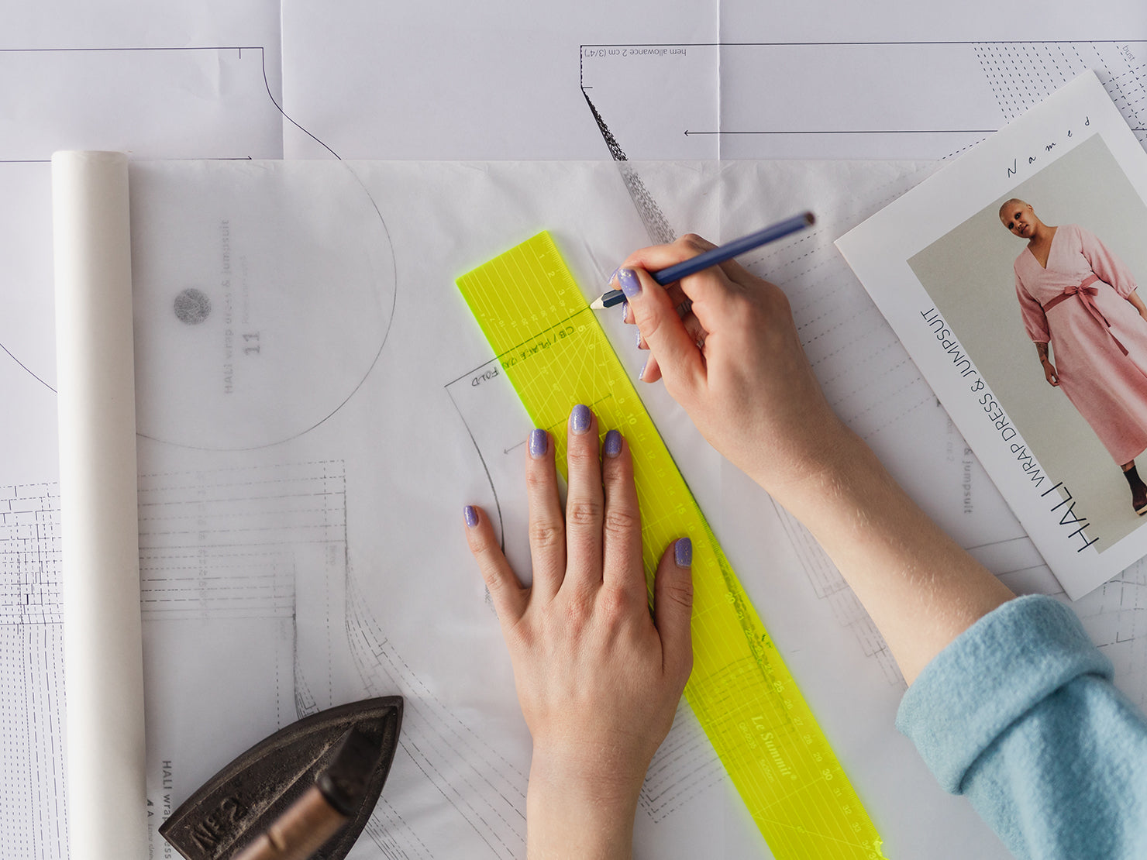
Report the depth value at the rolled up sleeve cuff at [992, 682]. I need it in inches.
18.0 inches
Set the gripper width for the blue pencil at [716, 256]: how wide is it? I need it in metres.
0.007 metres
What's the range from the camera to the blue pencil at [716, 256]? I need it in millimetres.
477 millimetres
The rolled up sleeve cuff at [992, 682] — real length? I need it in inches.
4.2 inches
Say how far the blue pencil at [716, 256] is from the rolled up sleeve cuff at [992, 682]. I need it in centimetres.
26.3 centimetres
